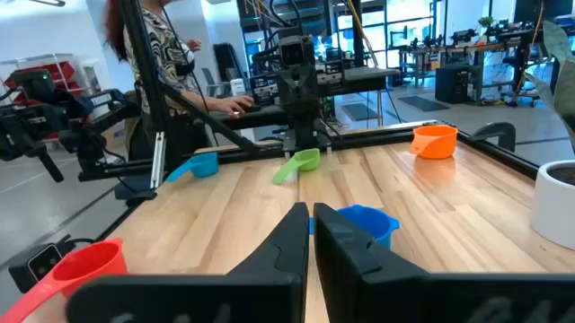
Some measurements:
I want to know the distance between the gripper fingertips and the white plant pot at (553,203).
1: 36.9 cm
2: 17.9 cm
1
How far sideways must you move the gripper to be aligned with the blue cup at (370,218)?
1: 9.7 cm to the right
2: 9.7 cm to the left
1
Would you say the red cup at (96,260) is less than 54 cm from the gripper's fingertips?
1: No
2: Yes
2
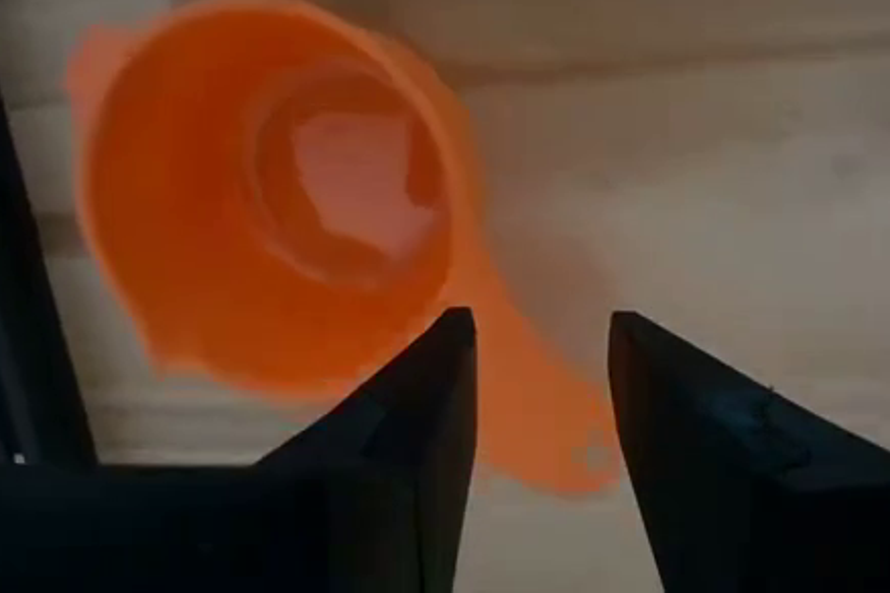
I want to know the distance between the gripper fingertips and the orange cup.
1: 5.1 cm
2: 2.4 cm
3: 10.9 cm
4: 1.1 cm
3
